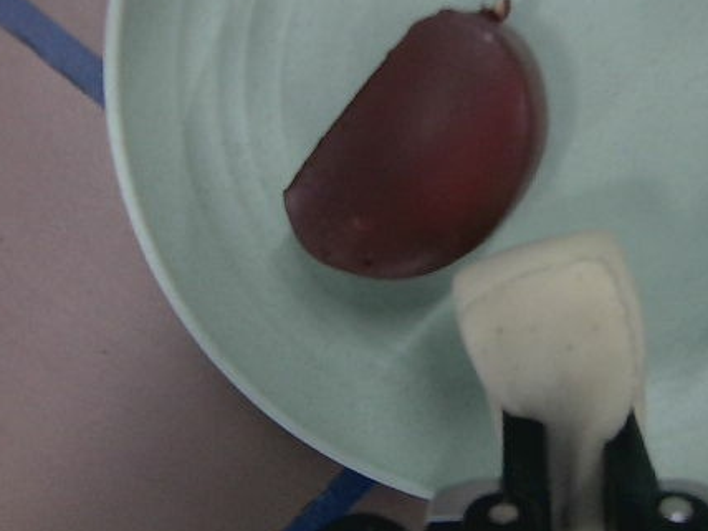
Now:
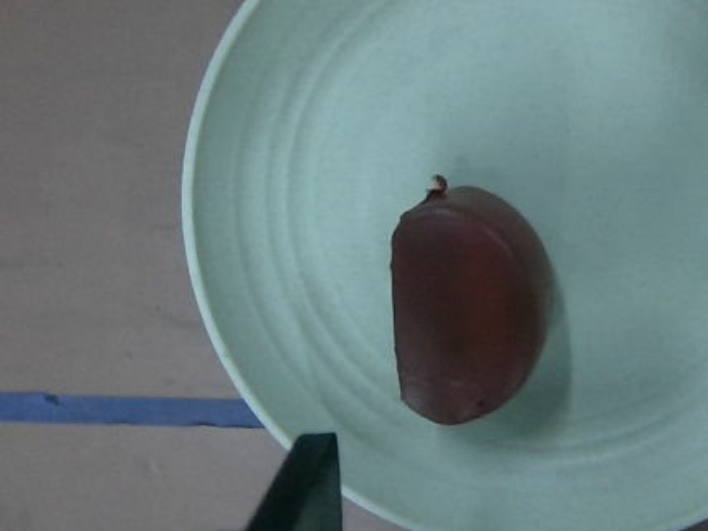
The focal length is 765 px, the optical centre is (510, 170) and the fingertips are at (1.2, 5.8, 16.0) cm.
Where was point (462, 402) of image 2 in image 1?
[348, 247]
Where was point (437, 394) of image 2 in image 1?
[327, 217]
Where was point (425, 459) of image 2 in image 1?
[246, 259]
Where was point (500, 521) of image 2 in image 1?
[277, 374]
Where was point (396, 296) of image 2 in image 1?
[368, 88]
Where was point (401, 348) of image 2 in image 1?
[327, 143]
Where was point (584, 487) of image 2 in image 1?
[381, 398]
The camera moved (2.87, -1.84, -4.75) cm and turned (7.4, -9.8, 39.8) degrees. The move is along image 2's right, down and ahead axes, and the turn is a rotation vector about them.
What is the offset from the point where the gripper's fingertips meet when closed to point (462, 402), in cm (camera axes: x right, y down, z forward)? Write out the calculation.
In image 1: (348, 247)
Lens distortion: small
Corrected for the turn = (348, 247) rotated by (-7.4, 9.8, -39.8) degrees = (589, 383)
Parallax in x = 589 − 462 = 127 px
Pixels from centre = 589 − 510 = 79 px
Depth = (focal length × move right − pixels from centre × move ahead) / parallax = (765 × 2.87 − 79 × (-4.75)) / 127 = (2195.55 − (-375.25)) / 127 = 2570.8 / 127 = 20.2 cm
Right of the camera = (x − centre x) × depth / focal length = (462 − 510) × 20.2 / 765 = -1.3 cm
Down from the camera = (y − centre y) × depth / focal length = (402 − 170) × 20.2 / 765 = 6.1 cm
From the fingertips = (right, down, depth) − fingertips = (-1.3, 6.1, 20.2) − (1.2, 5.8, 16.0) = (-2.5, 0.3, 4.2) cm
Between the fingers? no
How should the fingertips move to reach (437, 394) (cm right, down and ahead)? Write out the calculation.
In image 1: (327, 217)
Lens distortion: small
Corrected for the turn = (327, 217) rotated by (-7.4, 9.8, -39.8) degrees = (554, 372)
Parallax in x = 554 − 437 = 117 px
Pixels from centre = 554 − 510 = 44 px
Depth = (focal length × move right − pixels from centre × move ahead) / parallax = (765 × 2.87 − 44 × (-4.75)) / 117 = (2195.55 − (-209)) / 117 = 2404.55 / 117 = 20.6 cm
Right of the camera = (x − centre x) × depth / focal length = (437 − 510) × 20.6 / 765 = -2.0 cm
Down from the camera = (y − centre y) × depth / focal length = (394 − 170) × 20.6 / 765 = 6.0 cm
From the fingertips = (right, down, depth) − fingertips = (-2.0, 6.0, 20.6) − (1.2, 5.8, 16.0) = (-3.2, 0.2, 4.6) cm
Between the fingers? no
